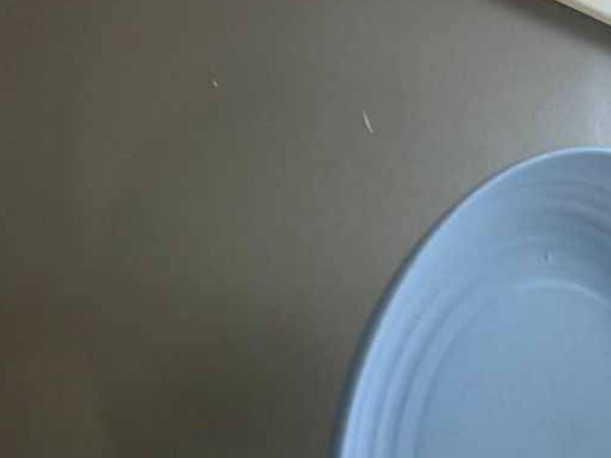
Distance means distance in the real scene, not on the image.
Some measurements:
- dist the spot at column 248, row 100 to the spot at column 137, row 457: 15 centimeters
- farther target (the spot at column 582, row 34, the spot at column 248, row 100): the spot at column 582, row 34
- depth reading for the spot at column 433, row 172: 29 centimeters
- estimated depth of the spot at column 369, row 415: 17 centimeters
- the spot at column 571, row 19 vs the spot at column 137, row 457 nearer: the spot at column 137, row 457
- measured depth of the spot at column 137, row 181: 22 centimeters
